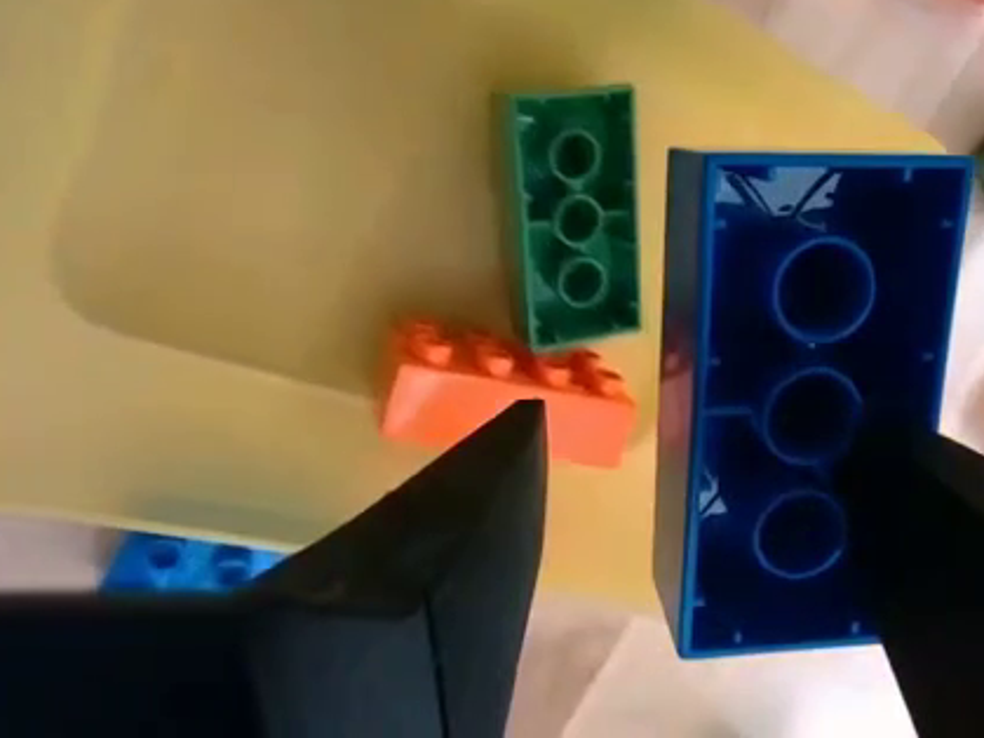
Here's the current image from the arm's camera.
- Would sliding the green block at (574, 215) a little rightward in the image bring it nearer to the long blue block at (809, 396)?
a. no
b. yes
- b. yes
- Say the yellow bin at (212, 175) is blown leftward. Does it drift toward the edge or the middle of the image?
a. the middle
b. the edge
- b. the edge
- Which direction should the long blue block at (809, 396) be pushed, away from the camera or toward the camera, so it ends up the same distance from the lens as the green block at (574, 215)?
a. away from the camera
b. toward the camera
- a. away from the camera
- Would the long blue block at (809, 396) lead if the green block at (574, 215) and the long blue block at (809, 396) got reeled in toward the camera together?
a. yes
b. no
- a. yes
- From the camera's view, the space between the green block at (574, 215) and the long blue block at (809, 396) lies on which side of the green block at (574, 215), left or right?
a. right
b. left
- a. right
